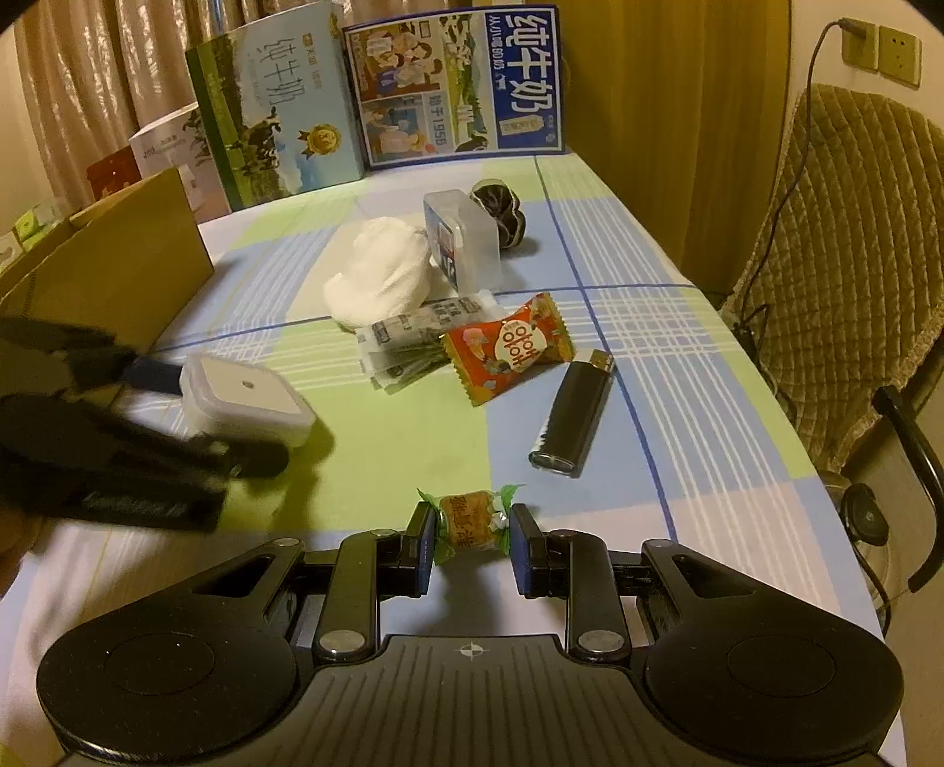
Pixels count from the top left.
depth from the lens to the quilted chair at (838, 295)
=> 47.3cm
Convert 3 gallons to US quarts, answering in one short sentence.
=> 3 US gallons equal 12 US quarts.
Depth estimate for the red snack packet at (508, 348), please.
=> 22.9cm
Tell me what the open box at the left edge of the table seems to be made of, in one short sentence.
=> It seems to be made of brown cardboard.
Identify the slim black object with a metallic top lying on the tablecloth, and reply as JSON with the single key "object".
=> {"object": "lighter"}
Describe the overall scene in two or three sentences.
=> A black gripper reaches over a table covered with a plaid cloth, holding a small wrapped item between its jaws. Various small items lie on the table, with several cartons standing at the far end. A chair with a padded cover stands to the right, near wall sockets.
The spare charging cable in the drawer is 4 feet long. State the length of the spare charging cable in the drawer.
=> 4 feet
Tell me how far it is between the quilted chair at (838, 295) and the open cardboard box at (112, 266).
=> 86.6cm
